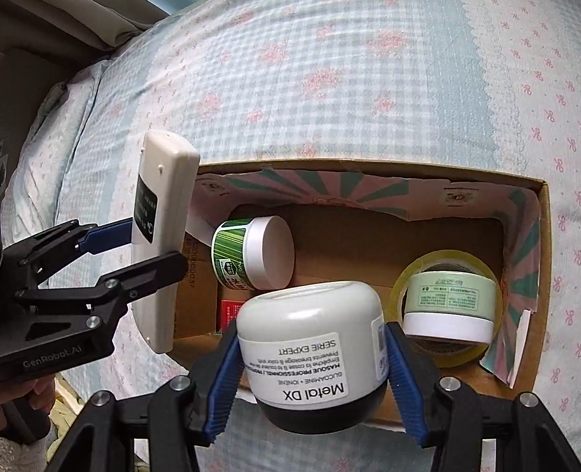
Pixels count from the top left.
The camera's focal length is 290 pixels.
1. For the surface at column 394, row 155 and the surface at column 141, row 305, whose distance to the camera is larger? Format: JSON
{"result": "surface at column 394, row 155"}
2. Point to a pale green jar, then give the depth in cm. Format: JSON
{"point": [451, 300], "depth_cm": 15}
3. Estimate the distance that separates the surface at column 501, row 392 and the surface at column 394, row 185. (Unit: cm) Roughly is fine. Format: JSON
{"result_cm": 18}
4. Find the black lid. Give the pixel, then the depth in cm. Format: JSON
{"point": [321, 416], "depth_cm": 8}
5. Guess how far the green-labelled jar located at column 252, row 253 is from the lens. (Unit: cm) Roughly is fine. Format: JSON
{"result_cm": 24}
